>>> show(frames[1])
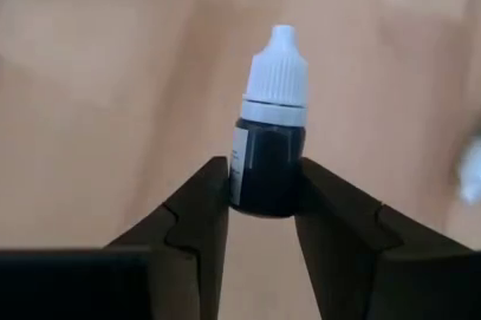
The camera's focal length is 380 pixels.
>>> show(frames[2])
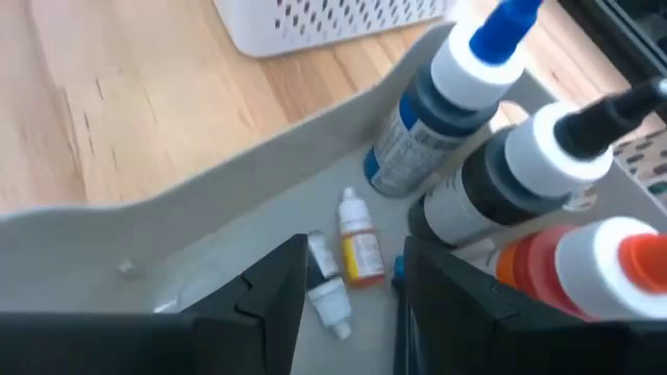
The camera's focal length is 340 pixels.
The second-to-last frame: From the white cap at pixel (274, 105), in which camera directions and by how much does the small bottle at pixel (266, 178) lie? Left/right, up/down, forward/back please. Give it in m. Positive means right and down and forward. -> [+0.00, +0.02, +0.00]
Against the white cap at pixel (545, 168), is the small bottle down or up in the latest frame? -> down
